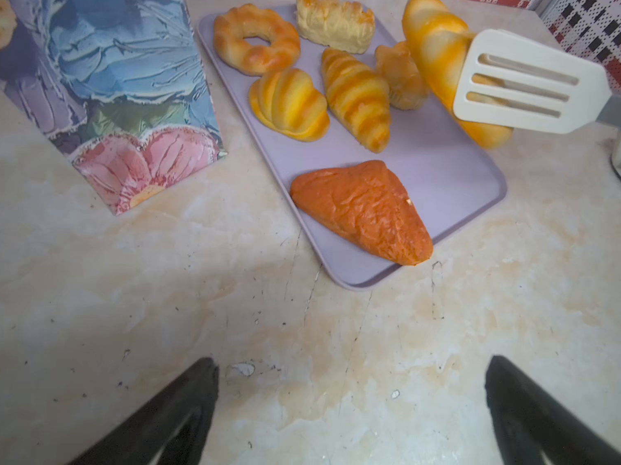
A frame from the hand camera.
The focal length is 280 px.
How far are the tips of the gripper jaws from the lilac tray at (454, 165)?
Roughly 32 centimeters.
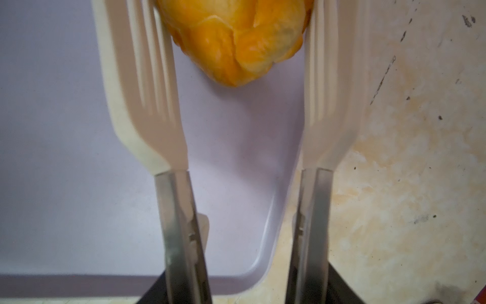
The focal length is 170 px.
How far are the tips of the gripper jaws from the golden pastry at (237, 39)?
Roughly 10 centimeters.
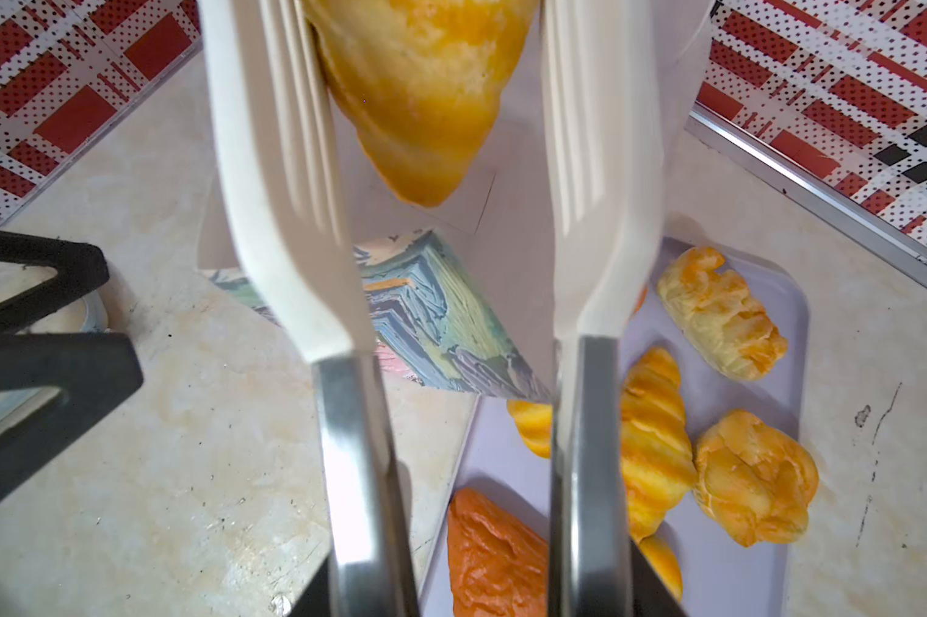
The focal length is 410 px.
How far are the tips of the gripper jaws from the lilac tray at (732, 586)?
Roughly 35 centimeters.
